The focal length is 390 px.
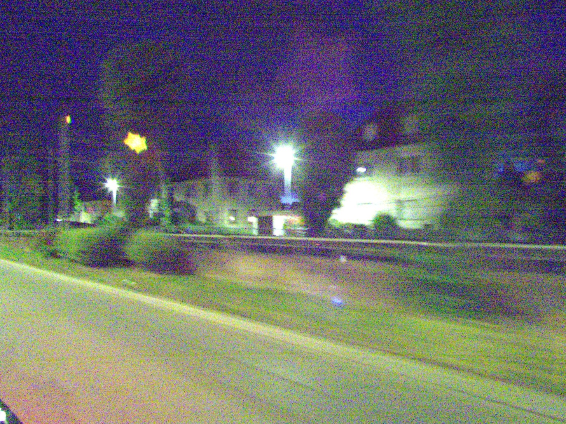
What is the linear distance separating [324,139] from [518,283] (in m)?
13.2

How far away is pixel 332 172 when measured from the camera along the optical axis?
17.3 m

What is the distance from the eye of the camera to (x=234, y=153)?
43.5 metres

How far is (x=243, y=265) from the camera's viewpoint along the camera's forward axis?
8.30 m

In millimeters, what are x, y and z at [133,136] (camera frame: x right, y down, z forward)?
(-4459, -2202, 11962)

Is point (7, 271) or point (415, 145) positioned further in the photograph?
point (415, 145)

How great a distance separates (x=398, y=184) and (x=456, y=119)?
21.5 metres

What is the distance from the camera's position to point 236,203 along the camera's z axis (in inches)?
1603

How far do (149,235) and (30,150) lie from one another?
55.0ft

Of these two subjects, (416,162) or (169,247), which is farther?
(416,162)

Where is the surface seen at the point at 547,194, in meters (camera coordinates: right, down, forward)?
(39.71, -2.61, 56.09)

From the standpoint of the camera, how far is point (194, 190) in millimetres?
43309

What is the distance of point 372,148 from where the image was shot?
27.2 metres

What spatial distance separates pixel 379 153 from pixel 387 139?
1176mm

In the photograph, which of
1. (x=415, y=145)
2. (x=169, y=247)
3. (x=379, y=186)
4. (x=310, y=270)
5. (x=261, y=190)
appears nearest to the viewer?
(x=310, y=270)

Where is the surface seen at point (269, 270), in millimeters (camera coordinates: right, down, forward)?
(-249, 1119, 7700)

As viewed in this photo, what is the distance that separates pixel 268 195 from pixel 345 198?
26.6 metres

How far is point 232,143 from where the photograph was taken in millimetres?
44544

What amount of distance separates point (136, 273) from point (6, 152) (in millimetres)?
22072

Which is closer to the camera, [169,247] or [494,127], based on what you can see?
[494,127]

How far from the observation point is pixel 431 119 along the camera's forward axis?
508cm

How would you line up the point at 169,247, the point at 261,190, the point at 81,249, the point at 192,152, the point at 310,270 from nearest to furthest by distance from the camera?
1. the point at 310,270
2. the point at 169,247
3. the point at 81,249
4. the point at 192,152
5. the point at 261,190

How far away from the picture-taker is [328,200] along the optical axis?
1750 cm
